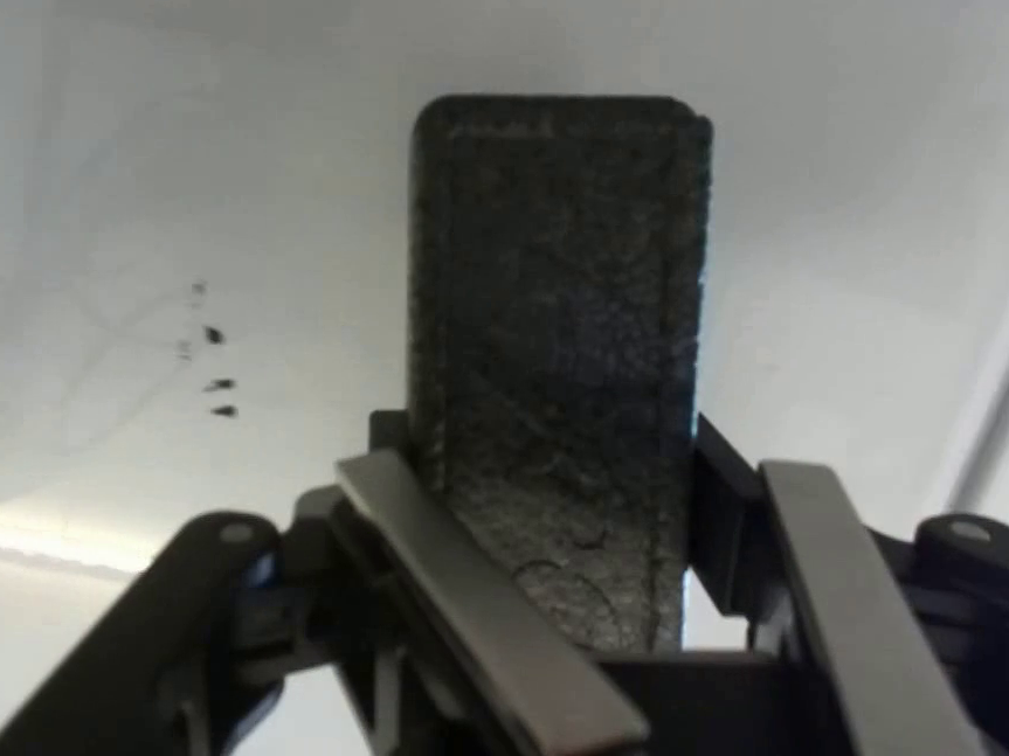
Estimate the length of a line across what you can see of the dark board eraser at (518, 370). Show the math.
Real span ≈ 4.8 cm
Endpoints: (408, 367), (695, 376)
Span in pixels = sqrt((695 - 408)^2 + (376 - 367)^2) = 287 px
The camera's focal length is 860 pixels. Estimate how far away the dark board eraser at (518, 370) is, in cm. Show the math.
Distance from the camera = focal length * real span / span in pixels = 860 * 4.8 / 287 = 14.4 cm
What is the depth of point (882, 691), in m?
0.079
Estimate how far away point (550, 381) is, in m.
0.143
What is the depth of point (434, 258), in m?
0.140
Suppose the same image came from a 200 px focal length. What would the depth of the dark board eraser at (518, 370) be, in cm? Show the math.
Distance from the camera = focal length * real span / span in pixels = 200 * 4.8 / 287 = 3.3 cm
